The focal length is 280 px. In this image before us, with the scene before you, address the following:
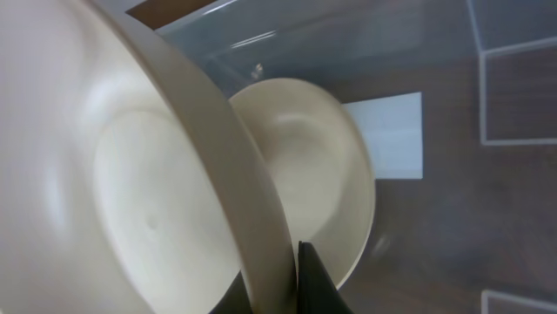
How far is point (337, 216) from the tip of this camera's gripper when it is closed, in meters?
0.174

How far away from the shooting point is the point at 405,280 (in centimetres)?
22.9

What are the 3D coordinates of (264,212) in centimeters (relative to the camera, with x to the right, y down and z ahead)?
(-0.3, 1.6, 8.0)

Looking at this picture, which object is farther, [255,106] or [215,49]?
[255,106]

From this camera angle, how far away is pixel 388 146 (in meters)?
0.249

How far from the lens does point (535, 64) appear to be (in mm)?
196

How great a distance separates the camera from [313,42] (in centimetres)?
23.7

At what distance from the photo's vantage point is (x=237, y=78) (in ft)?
0.994

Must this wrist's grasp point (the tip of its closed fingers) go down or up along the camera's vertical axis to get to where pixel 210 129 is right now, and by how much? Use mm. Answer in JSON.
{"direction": "up", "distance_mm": 42}

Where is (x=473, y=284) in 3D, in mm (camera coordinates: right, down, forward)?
(143, 94, 203)

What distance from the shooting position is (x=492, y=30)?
0.211 meters

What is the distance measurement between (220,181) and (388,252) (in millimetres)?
216

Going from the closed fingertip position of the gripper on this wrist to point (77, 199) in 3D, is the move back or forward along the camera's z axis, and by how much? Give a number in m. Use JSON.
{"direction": "forward", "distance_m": 0.067}

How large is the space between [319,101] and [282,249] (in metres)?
0.174

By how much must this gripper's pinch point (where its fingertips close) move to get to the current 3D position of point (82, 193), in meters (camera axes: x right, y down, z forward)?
(-0.112, -0.013, 0.067)

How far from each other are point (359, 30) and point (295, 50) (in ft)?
0.190

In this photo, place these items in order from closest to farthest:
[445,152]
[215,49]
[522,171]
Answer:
[522,171], [445,152], [215,49]

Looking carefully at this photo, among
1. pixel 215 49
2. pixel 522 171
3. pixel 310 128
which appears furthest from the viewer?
pixel 310 128

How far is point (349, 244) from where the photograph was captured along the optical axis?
223mm

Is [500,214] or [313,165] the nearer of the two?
[500,214]

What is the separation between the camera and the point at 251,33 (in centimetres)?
22.2

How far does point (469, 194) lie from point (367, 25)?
0.160m

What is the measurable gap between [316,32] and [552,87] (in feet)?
0.549

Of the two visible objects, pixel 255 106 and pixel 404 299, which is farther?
pixel 255 106

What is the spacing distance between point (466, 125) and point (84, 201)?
0.269 m

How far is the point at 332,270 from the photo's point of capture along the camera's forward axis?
0.724 ft

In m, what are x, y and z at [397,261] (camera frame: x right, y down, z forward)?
(0.101, 0.088, 0.234)
